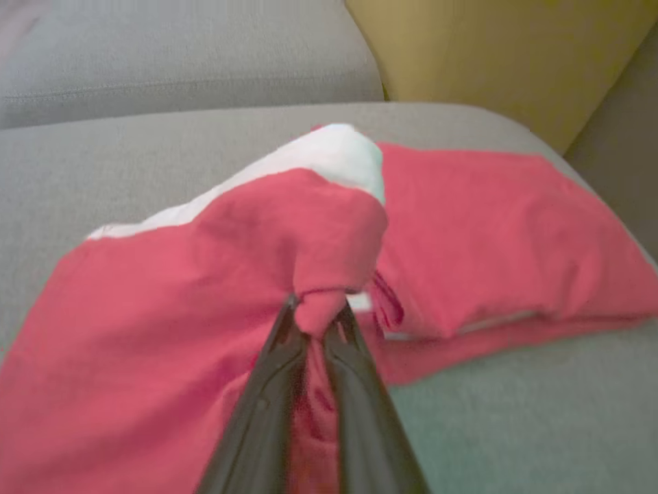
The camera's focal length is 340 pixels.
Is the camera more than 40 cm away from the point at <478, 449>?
nope
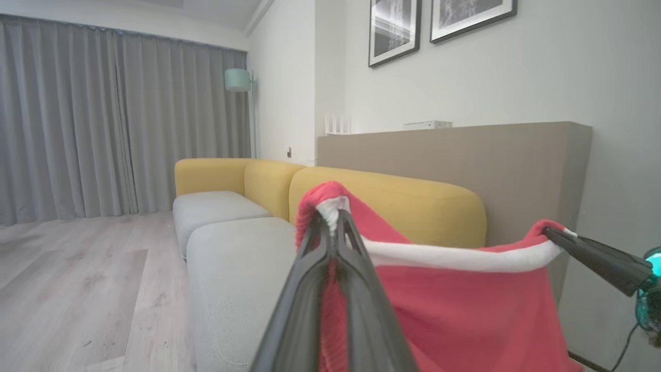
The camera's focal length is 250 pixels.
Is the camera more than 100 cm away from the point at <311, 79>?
yep
